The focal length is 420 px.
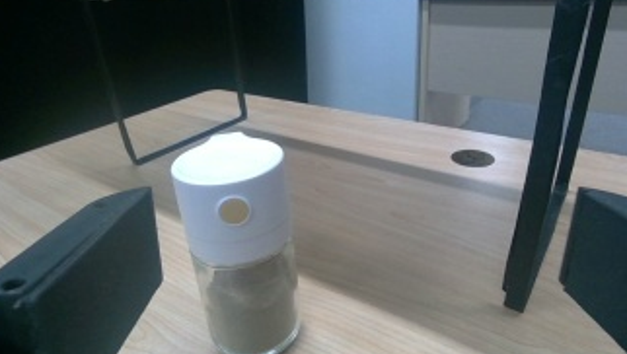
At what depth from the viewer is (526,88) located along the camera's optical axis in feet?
5.349

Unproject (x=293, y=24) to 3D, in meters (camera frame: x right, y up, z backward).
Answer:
(-0.092, 0.708, -1.952)

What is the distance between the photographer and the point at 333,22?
1994 mm

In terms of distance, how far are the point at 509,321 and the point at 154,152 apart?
59.8cm

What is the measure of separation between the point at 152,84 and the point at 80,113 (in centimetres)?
24.6

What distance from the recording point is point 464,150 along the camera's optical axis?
670mm

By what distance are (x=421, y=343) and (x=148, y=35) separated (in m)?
1.264

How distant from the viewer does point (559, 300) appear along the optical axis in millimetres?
370

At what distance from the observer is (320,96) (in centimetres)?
223.7

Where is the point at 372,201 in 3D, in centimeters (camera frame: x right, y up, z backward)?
(7.8, -3.1, -55.1)

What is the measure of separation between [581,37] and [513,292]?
213 mm

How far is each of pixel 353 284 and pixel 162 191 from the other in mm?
336

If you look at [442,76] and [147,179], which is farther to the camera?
[442,76]

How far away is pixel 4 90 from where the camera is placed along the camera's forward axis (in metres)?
1.027

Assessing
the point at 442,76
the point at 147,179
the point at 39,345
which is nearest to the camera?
the point at 39,345

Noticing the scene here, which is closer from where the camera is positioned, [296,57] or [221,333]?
[221,333]

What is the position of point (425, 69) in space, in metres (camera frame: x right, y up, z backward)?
(0.492, 0.474, -1.836)

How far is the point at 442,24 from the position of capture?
170.1cm

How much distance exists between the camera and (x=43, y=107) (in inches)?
43.38

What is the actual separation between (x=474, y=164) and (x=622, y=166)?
0.202 meters

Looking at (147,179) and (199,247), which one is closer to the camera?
(199,247)

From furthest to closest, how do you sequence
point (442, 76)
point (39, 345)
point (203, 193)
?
point (442, 76) → point (203, 193) → point (39, 345)

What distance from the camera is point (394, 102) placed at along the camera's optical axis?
1991 mm
